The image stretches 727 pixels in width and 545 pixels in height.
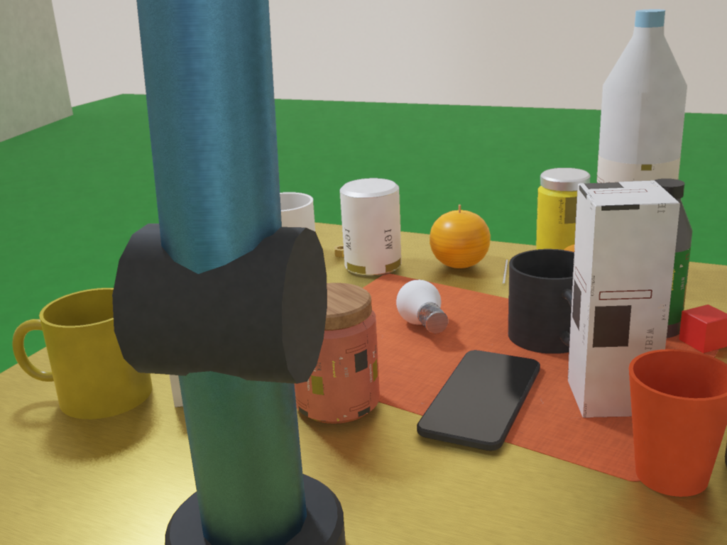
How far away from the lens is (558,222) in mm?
981

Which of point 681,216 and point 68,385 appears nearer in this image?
point 68,385

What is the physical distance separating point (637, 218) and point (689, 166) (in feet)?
11.443

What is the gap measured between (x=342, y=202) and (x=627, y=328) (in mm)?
439

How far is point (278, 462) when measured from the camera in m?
0.498

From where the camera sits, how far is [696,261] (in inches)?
107.50

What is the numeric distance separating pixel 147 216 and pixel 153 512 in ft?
9.995

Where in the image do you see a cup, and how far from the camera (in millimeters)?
[677, 423], 566 millimeters

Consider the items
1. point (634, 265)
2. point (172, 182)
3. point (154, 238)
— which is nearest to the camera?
point (172, 182)

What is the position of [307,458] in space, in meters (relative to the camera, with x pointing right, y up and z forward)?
(-0.046, -0.154, 0.667)

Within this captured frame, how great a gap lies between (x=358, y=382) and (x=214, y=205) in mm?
304

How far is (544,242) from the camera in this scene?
3.292ft

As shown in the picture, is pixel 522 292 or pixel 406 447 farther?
pixel 522 292

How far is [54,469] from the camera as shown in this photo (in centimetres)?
67.0

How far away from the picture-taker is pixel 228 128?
1.391 feet

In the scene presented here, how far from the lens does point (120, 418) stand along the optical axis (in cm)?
73.9

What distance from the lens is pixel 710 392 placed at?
23.99 inches

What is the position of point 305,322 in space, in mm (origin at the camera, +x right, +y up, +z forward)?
(-34, -29, 473)

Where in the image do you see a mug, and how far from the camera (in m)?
(541, 300), 0.791 m
